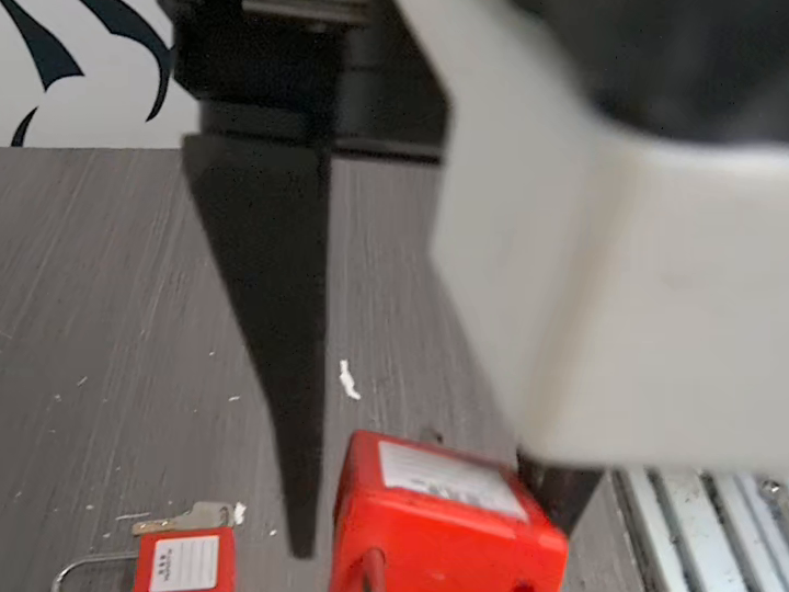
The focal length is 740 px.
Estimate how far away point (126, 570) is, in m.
0.37
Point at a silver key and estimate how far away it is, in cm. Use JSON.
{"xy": [214, 514], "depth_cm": 39.7}
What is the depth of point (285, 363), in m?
0.12
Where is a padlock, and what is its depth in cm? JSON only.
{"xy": [426, 504], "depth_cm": 12.2}
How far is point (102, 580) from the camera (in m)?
0.37
